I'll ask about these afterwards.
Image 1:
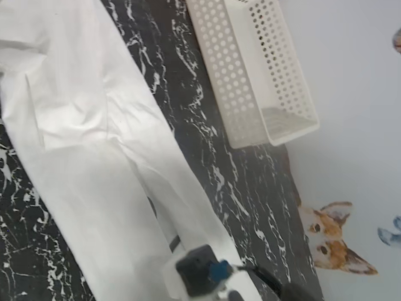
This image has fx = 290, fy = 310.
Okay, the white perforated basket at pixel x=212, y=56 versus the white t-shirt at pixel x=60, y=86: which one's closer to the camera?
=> the white t-shirt
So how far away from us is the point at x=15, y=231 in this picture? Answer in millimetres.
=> roughly 254 mm
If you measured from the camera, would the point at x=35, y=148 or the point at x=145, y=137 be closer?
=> the point at x=35, y=148
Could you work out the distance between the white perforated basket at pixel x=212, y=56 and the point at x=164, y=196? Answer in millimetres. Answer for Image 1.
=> roughly 275 mm
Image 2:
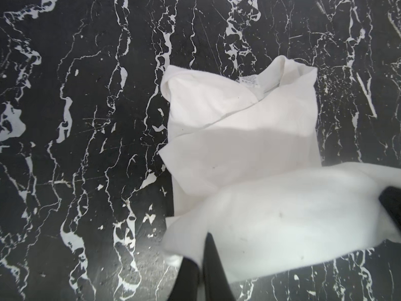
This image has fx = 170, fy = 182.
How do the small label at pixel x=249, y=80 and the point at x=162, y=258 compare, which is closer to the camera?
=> the point at x=162, y=258
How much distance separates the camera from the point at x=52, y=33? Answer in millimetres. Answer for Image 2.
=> roughly 206 mm
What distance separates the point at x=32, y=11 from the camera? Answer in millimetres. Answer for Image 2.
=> roughly 204 mm
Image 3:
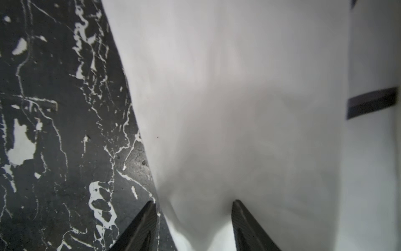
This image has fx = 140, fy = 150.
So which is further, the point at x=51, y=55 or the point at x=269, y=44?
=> the point at x=51, y=55
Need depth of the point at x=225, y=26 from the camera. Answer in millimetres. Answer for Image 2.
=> roughly 251 mm
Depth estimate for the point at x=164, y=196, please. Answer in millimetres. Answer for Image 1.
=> roughly 411 mm
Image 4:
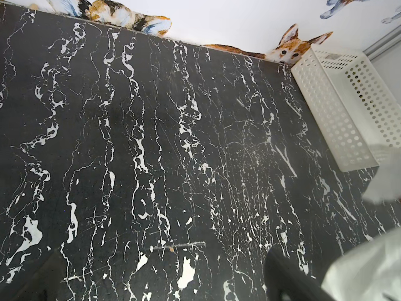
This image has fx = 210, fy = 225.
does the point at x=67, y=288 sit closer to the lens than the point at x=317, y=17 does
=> yes
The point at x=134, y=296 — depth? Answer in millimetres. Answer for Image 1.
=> roughly 341 mm
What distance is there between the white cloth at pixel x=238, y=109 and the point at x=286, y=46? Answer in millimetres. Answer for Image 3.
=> roughly 39 mm
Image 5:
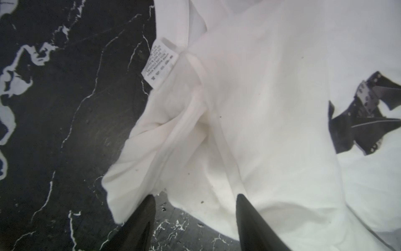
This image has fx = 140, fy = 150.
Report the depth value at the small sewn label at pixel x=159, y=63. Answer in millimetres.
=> roughly 114 mm
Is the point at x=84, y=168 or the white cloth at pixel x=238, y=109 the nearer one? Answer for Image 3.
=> the white cloth at pixel x=238, y=109
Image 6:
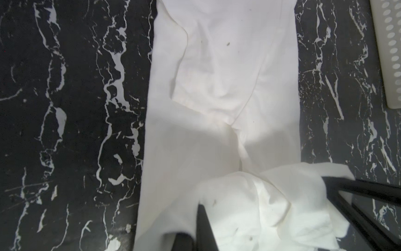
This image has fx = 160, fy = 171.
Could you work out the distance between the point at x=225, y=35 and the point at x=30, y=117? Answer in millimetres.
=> roughly 229 mm
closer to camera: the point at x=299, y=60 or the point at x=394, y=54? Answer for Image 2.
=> the point at x=299, y=60
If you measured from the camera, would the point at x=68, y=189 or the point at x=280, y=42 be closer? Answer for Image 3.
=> the point at x=280, y=42
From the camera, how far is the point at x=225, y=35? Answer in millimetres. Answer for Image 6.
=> roughly 209 mm
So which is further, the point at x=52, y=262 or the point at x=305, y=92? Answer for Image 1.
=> the point at x=305, y=92
